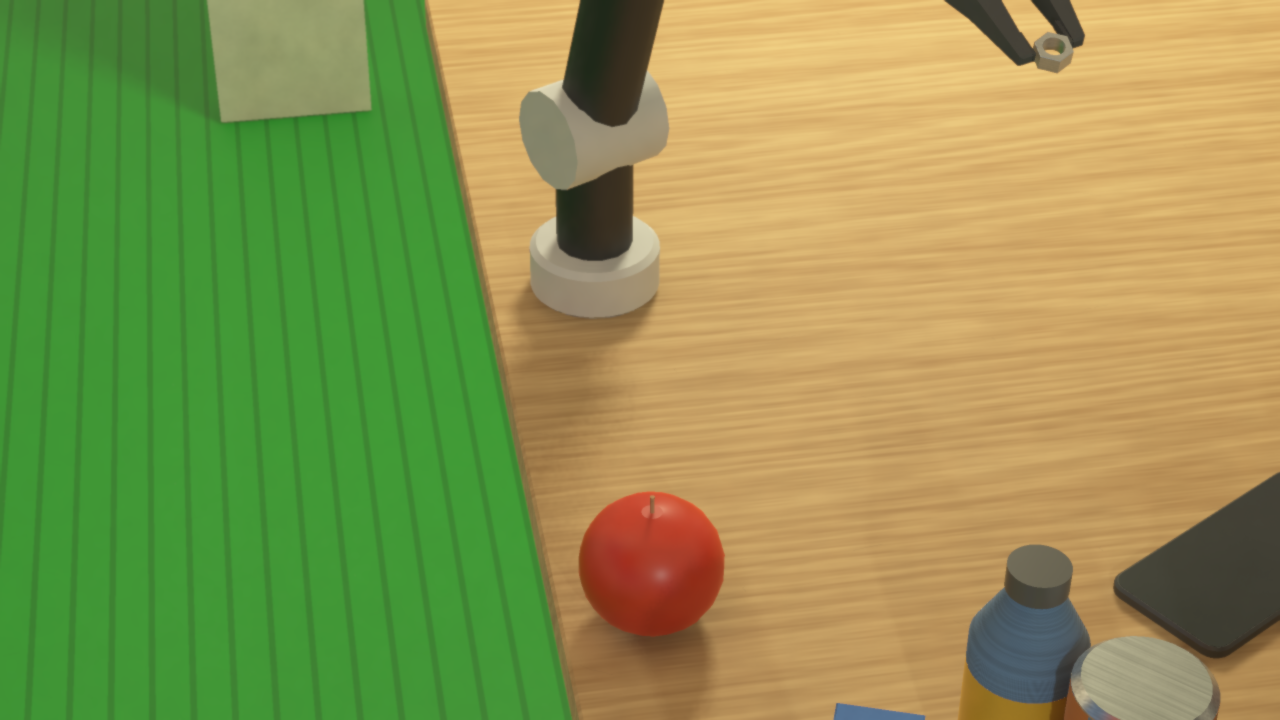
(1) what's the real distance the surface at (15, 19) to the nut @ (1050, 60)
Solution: approximately 252 centimetres
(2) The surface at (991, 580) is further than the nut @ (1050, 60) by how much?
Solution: approximately 21 centimetres
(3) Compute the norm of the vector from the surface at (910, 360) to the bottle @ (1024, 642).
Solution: approximately 40 centimetres
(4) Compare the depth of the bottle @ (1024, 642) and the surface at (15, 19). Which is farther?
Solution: the surface at (15, 19)
